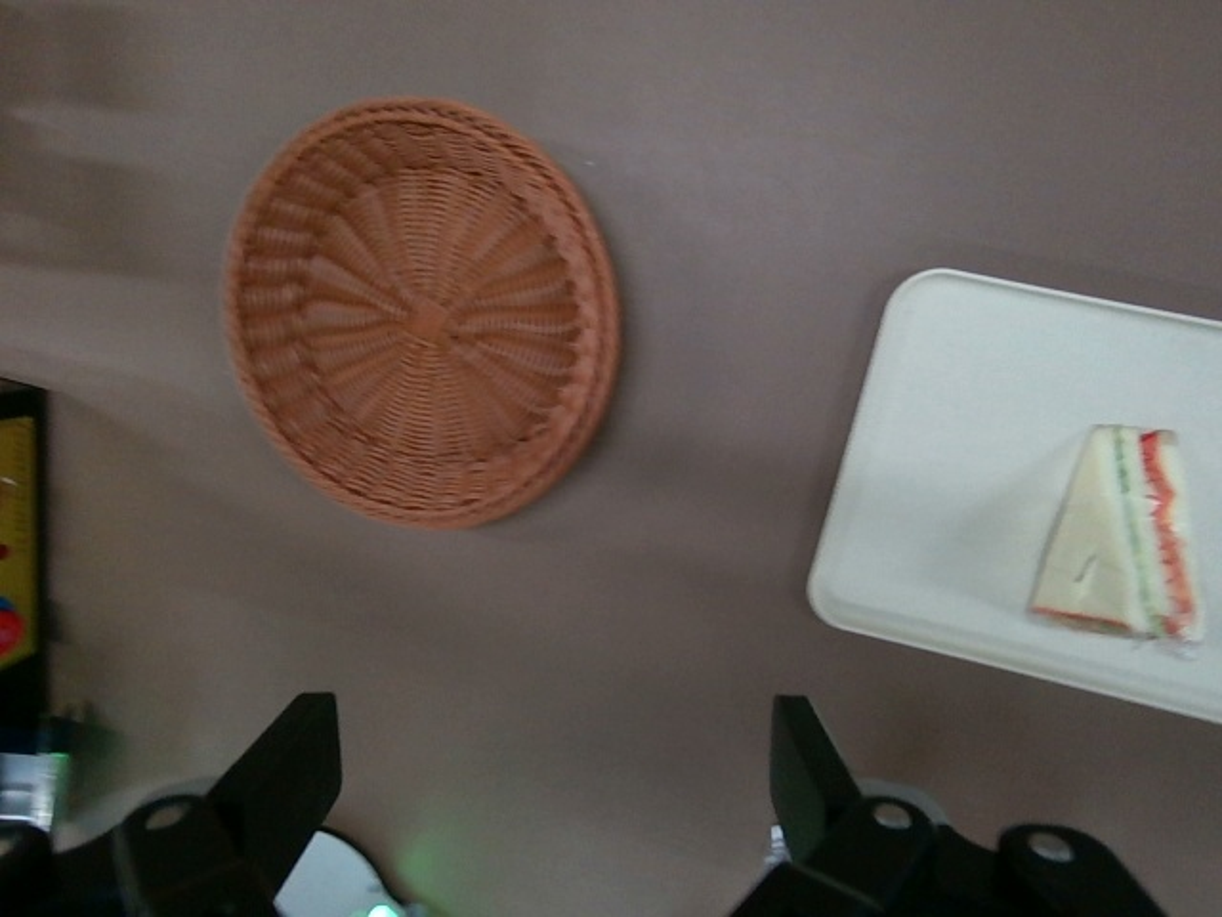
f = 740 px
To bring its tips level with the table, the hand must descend 40cm.
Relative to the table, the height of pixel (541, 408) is 2cm.
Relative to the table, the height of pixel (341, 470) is 4cm.
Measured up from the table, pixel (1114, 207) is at 0cm.
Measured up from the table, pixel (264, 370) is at 4cm.
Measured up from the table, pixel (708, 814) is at 0cm.
